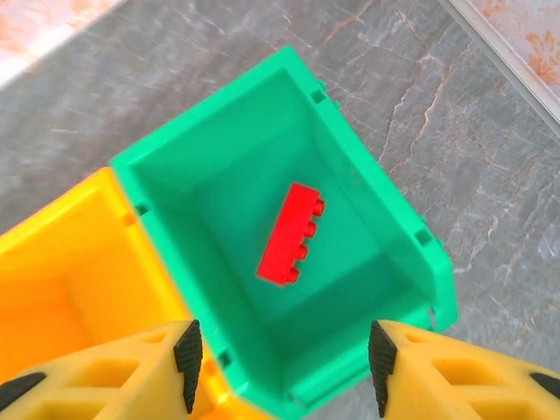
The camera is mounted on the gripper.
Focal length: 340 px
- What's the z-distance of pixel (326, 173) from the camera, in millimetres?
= 249
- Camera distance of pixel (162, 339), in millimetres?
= 78
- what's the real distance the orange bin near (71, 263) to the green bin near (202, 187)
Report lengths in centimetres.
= 11.3
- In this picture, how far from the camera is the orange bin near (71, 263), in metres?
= 0.253
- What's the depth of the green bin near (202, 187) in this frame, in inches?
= 10.2
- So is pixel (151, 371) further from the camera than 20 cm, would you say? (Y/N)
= N
